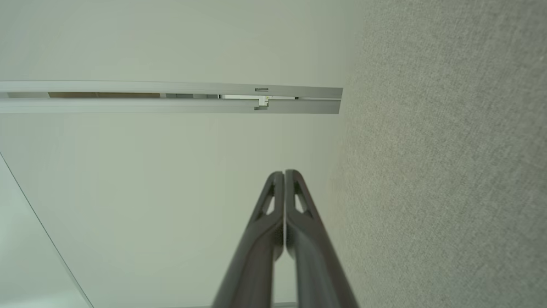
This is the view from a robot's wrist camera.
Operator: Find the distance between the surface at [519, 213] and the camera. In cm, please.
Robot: 13.1 cm
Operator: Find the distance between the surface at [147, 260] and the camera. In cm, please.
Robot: 104.4 cm
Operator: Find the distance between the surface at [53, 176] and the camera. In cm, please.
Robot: 81.8 cm
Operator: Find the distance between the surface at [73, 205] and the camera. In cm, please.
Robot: 87.8 cm
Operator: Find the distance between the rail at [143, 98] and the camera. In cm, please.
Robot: 72.3 cm
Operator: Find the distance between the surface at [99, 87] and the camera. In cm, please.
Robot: 69.4 cm
